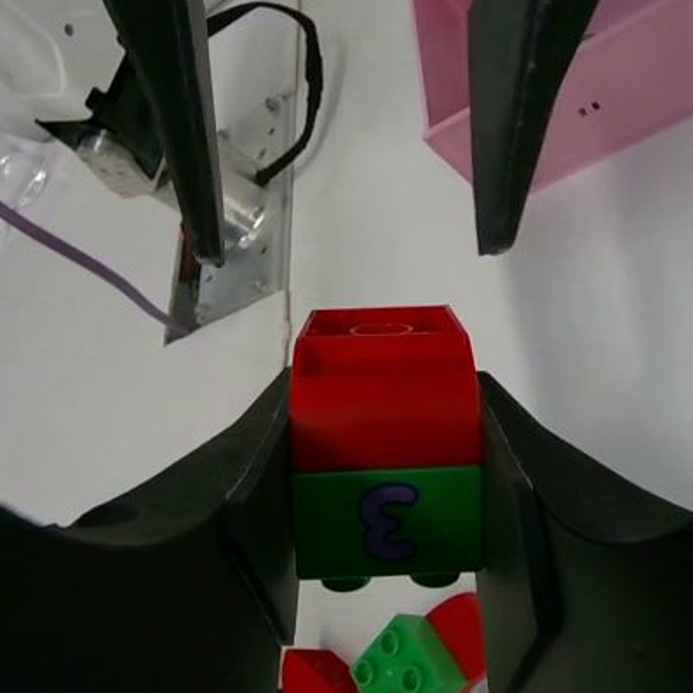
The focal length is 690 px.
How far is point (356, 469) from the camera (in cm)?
11.2
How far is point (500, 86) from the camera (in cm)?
14.7
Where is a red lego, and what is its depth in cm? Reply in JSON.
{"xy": [314, 674], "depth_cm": 30.7}
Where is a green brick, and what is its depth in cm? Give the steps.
Location: (408, 664)
Edges: (361, 657), (451, 657)
Span in the image = 451 - 361 = 90 px
Real span: about 3.5 cm
Depth = focal length * real span / span in the image = 690 * 3.5 / 90 = 26.8 cm
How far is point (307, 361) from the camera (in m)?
0.12
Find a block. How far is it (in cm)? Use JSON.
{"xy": [411, 521], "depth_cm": 11.3}
